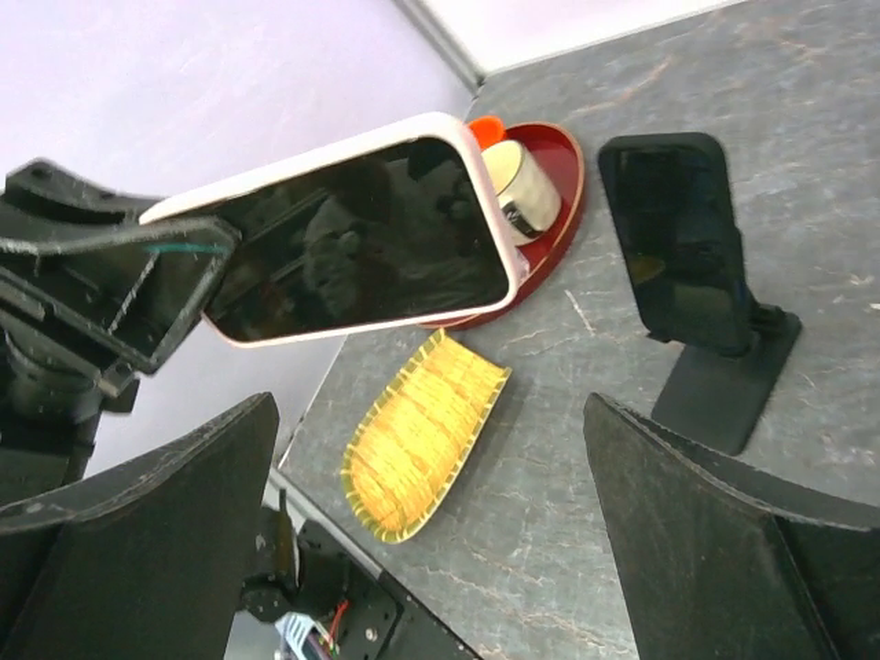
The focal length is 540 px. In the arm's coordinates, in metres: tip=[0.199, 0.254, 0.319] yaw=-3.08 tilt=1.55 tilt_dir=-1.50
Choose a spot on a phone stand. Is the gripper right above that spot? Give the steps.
Phone stand: pixel (712, 398)
Going straight down, the gripper lands at: (759, 597)
Error right in the image: about 0.018 m, after correcting for the viewing angle (in raw pixels, the point is left of the landing spot)
Error up in the image: about 0.131 m
Image right, in the arm's axes = (cos(yaw), sin(yaw)) = (cos(-3.08), sin(-3.08)) = (-0.998, -0.062)
Image up, in the arm's axes = (-sin(yaw), cos(yaw)) = (0.062, -0.998)
Move = error right * image right + error up * image up = 0.018 * (-0.998, -0.062) + 0.131 * (0.062, -0.998) = (-0.010, -0.132) m
New position = tip + move = (0.199, 0.254) + (-0.010, -0.132) = (0.189, 0.122) m
Length of the move = sqrt((-0.010)^2 + (-0.132)^2) = 0.132 m
Lined up (within 0.02 m)? 0.132 >= 0.02, so no
